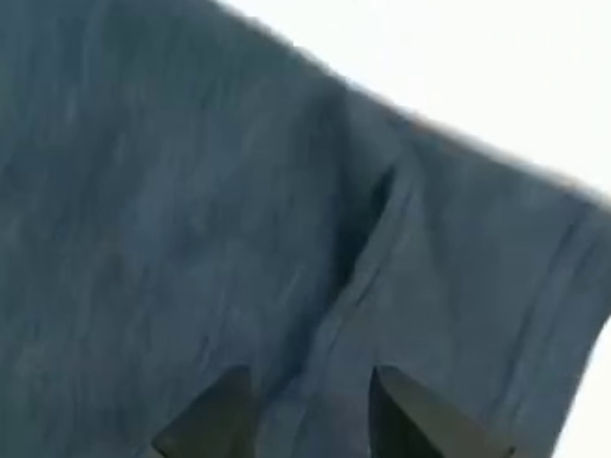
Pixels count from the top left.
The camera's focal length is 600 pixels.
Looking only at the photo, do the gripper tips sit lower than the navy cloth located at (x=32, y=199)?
Yes.

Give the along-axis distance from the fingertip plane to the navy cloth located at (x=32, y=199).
About 1.9 in.

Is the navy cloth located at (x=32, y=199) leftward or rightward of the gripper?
I'm going with left.

